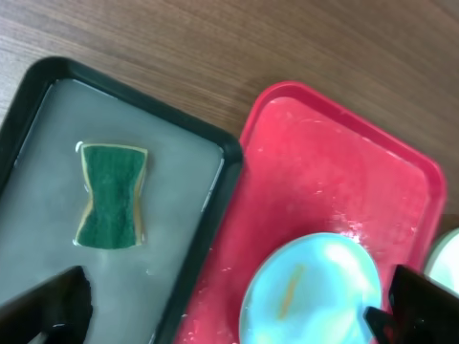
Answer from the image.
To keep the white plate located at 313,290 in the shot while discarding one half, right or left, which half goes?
left
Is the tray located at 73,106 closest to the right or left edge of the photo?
left
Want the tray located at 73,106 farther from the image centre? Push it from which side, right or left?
right
